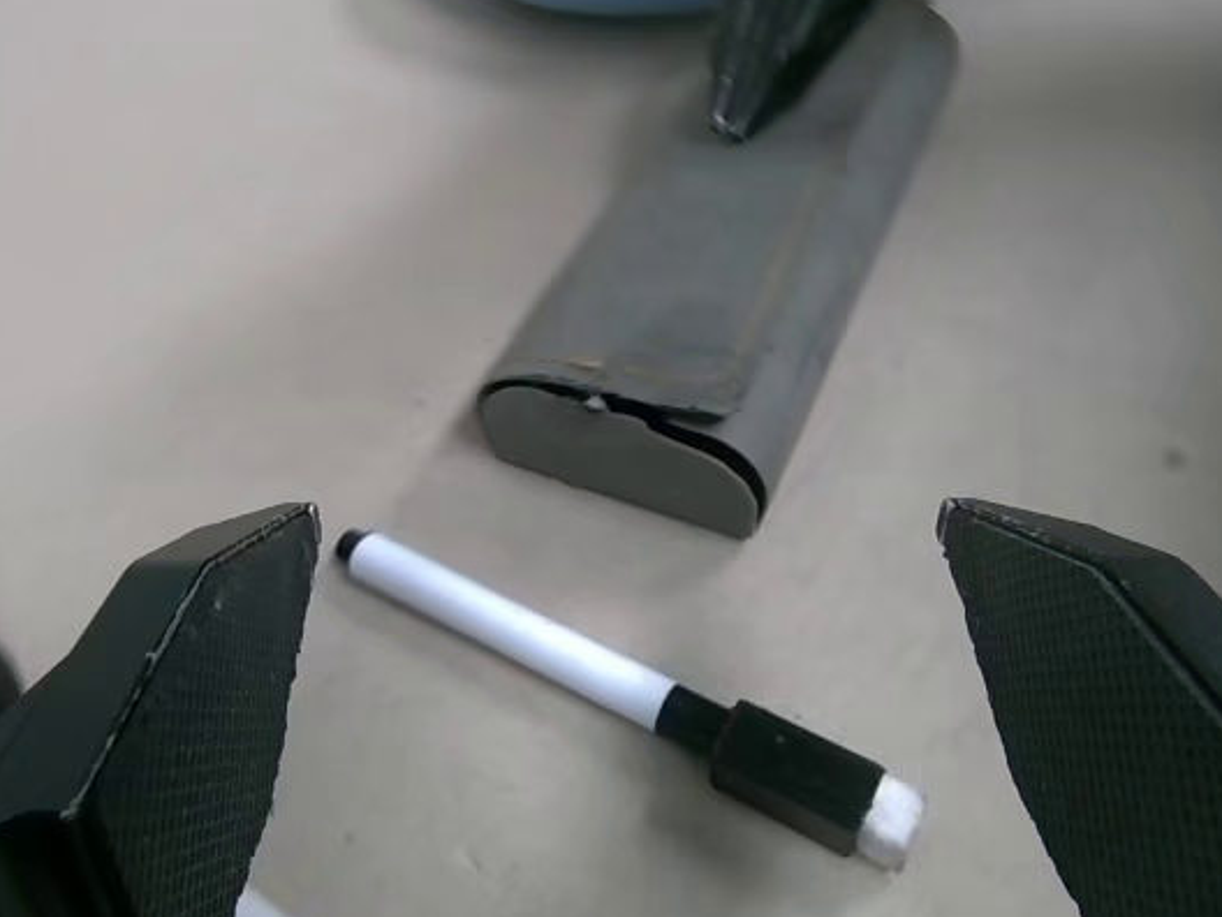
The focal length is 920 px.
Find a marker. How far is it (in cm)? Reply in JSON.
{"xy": [815, 786], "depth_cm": 13.0}
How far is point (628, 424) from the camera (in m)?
0.164
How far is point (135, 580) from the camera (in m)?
0.076
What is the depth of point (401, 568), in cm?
17.1
